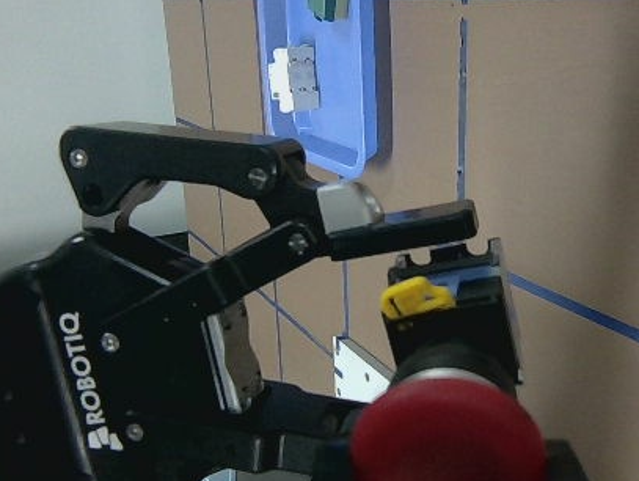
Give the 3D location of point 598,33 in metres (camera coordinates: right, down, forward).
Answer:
(0.193, -0.143, 0.481)

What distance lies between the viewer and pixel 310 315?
3.504 ft

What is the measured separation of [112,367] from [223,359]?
3.1cm

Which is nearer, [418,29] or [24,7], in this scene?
[418,29]

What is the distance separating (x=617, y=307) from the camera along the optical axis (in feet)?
1.69

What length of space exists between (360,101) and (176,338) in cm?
59.1

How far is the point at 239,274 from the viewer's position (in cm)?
19.2

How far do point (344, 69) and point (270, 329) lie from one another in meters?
0.55

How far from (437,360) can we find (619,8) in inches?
15.65

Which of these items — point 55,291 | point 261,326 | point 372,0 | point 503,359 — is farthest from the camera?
point 261,326

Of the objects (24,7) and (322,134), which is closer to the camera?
(322,134)

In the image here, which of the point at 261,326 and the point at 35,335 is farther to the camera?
the point at 261,326

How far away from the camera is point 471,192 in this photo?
2.137ft

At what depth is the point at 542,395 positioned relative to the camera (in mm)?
615

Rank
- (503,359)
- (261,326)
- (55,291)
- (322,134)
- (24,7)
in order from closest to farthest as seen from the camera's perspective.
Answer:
(503,359)
(55,291)
(322,134)
(261,326)
(24,7)

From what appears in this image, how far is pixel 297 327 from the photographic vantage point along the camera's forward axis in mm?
1125

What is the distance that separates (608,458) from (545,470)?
1.541 ft

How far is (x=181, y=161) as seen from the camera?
0.19 meters

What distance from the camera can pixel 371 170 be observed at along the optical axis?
2.664ft

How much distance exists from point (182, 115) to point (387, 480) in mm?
1388

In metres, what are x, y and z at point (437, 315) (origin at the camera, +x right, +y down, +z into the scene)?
(0.027, 0.017, 0.164)

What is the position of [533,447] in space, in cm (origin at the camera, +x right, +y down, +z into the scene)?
(4.1, 4.0, 13.7)

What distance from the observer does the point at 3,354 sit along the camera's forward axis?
19.6 cm
